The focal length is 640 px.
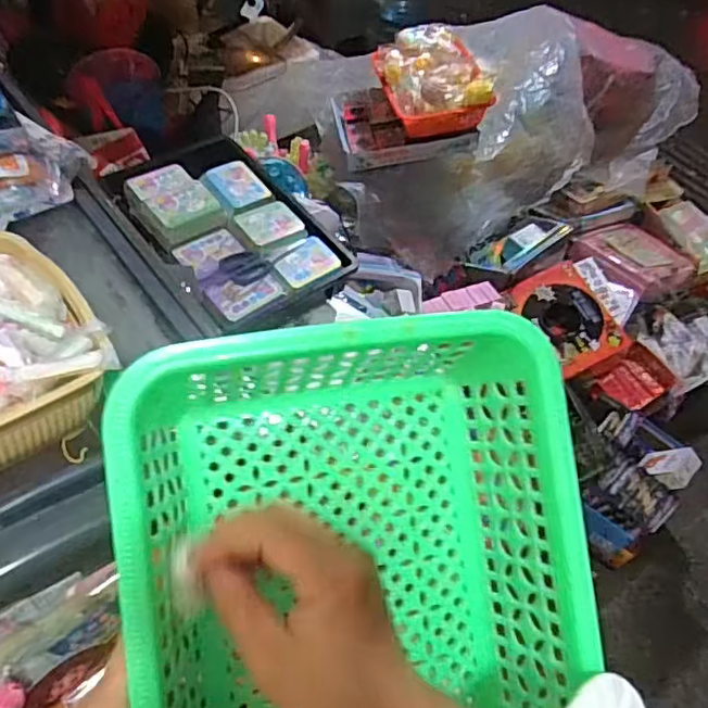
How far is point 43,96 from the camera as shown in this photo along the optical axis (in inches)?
60.77

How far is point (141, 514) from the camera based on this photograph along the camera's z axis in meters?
0.288

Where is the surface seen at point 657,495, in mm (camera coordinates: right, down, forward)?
(635, 296, 1339)

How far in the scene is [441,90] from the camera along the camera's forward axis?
134.2cm

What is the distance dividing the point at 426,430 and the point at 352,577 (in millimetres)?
141

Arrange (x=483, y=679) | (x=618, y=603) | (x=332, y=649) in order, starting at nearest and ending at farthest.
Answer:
(x=332, y=649) → (x=483, y=679) → (x=618, y=603)

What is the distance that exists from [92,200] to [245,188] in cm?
34.2

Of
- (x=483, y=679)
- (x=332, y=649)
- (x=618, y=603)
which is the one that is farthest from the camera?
(x=618, y=603)

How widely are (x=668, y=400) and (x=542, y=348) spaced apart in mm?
1478

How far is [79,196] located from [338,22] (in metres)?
1.956

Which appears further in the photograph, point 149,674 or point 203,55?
point 203,55

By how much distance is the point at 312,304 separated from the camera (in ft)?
3.656

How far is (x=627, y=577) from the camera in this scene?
1484mm

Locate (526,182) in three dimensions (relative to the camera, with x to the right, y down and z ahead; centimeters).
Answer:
(42.3, -42.0, 157.1)

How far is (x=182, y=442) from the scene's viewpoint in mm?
357

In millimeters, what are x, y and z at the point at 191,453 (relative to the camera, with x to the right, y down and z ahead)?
(-91, 56, 360)

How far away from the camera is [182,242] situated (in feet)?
3.590

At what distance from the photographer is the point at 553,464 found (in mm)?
344

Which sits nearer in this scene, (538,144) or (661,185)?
(538,144)

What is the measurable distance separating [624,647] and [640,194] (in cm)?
125.6

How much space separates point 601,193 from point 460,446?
65.98 inches

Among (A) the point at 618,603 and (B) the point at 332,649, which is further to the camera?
(A) the point at 618,603

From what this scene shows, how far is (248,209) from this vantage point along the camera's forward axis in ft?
3.797
